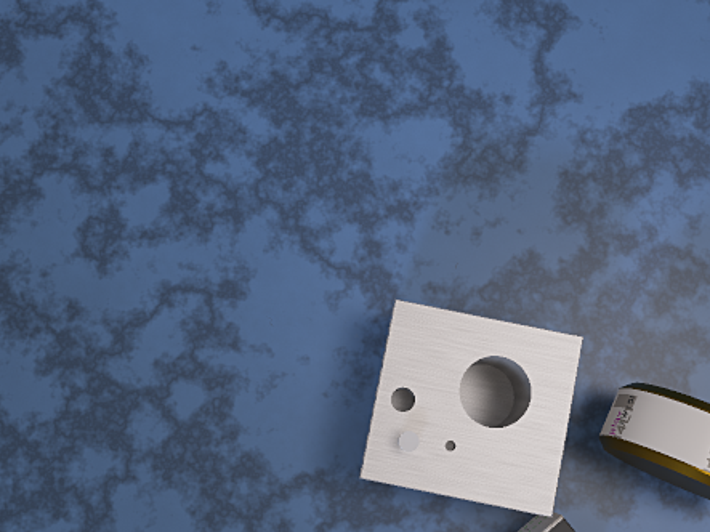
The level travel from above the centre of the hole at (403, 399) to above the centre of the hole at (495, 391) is 1.7 inches.
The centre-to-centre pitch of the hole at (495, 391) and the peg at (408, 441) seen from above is 1.9 inches.
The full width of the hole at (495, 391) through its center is 1.3 inches.
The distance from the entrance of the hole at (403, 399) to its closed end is 0.9 inches.
